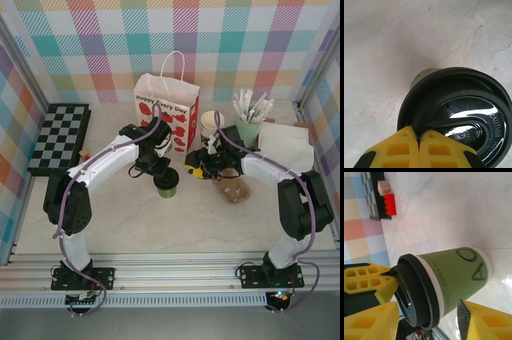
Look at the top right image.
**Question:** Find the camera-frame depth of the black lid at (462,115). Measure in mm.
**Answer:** 88 millimeters

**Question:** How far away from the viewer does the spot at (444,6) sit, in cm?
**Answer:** 18.3 centimeters

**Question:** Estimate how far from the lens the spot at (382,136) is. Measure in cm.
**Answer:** 21.4 centimeters

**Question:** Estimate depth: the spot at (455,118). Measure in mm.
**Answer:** 88 millimeters

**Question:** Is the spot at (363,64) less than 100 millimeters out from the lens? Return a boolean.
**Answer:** false

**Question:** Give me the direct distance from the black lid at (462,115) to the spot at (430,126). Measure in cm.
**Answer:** 2.2 centimeters

